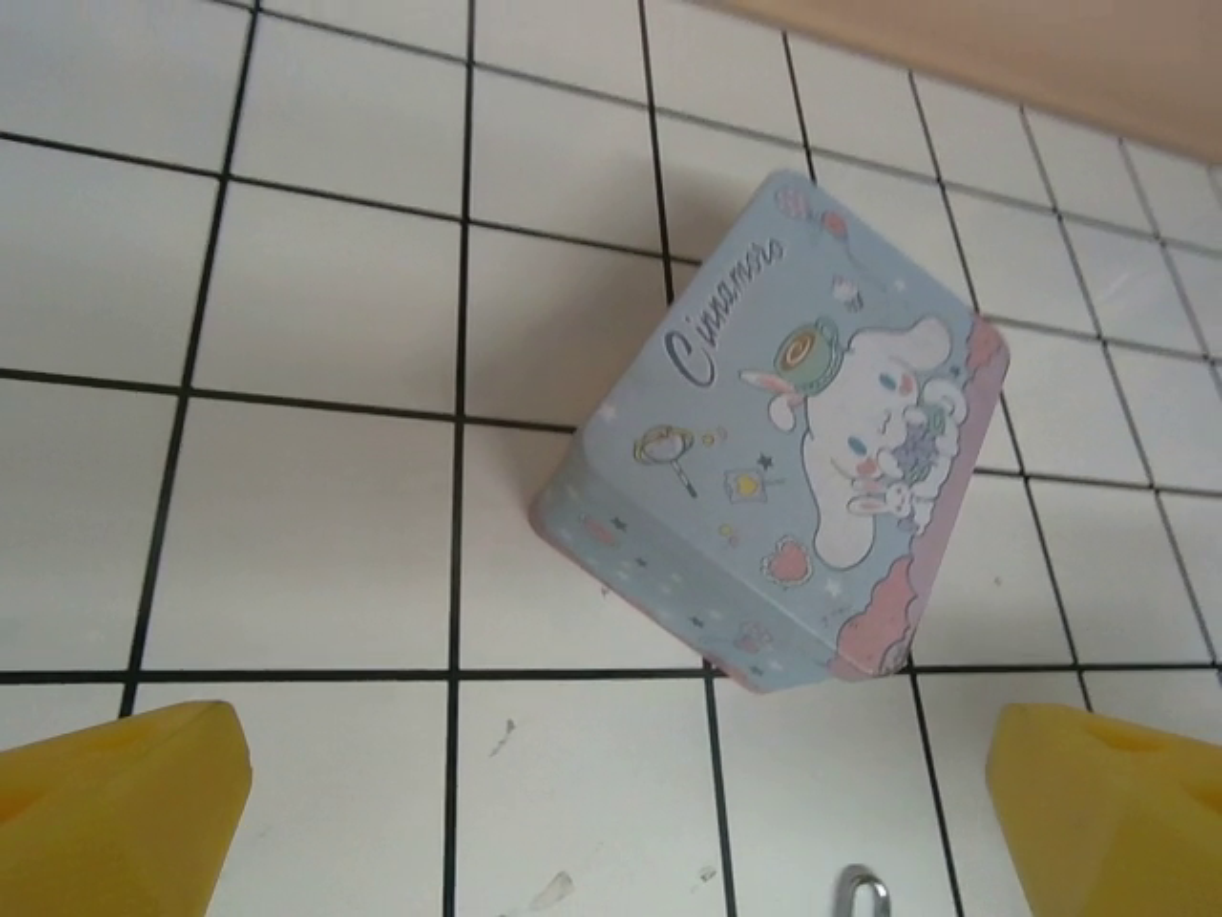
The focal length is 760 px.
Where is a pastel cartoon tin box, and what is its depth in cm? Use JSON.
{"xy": [760, 486], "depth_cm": 24.8}
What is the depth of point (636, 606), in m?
0.295
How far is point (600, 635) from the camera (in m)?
0.289
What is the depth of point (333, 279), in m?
0.309
